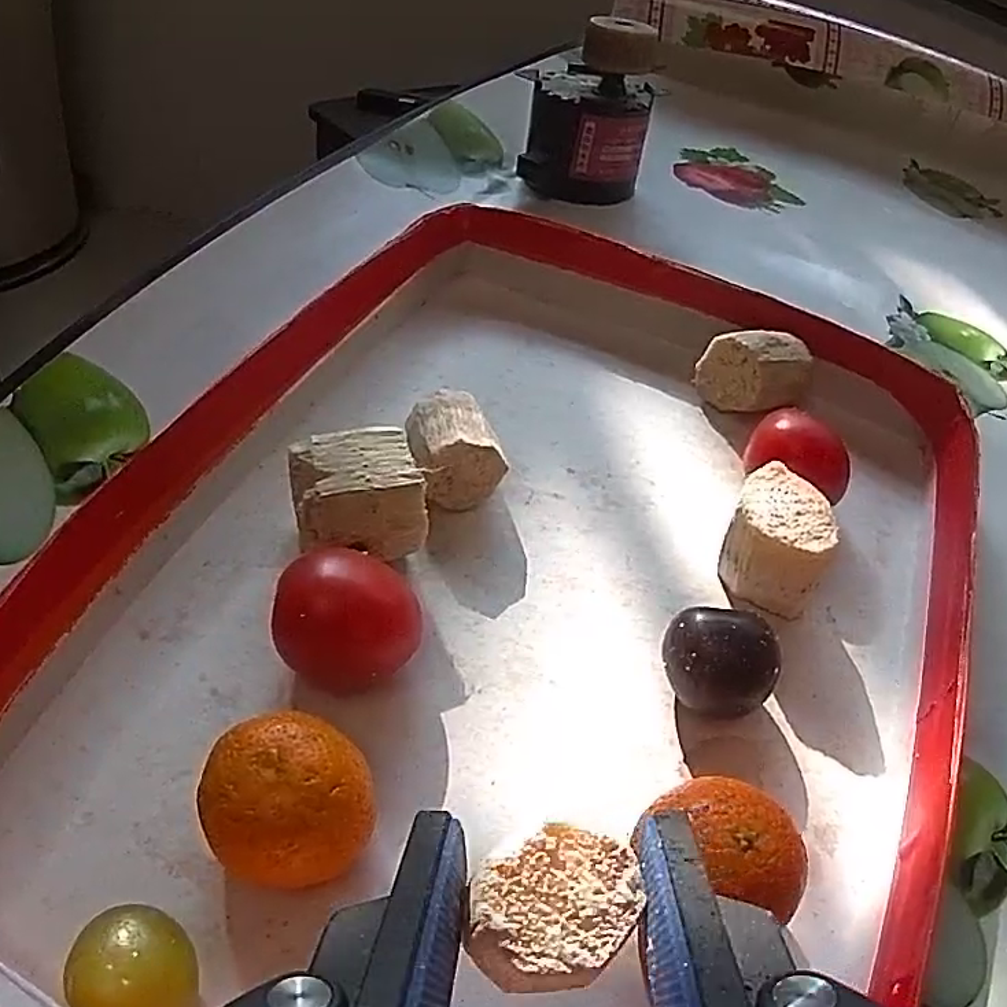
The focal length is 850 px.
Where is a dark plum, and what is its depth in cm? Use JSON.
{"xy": [723, 655], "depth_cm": 19.0}
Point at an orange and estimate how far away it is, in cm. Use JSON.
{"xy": [288, 792], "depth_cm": 14.7}
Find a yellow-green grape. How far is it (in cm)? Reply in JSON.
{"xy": [128, 972], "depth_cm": 12.9}
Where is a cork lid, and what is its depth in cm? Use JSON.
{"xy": [616, 48], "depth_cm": 31.9}
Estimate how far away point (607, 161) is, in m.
0.36
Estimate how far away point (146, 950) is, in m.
0.13
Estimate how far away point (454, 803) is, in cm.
18.2
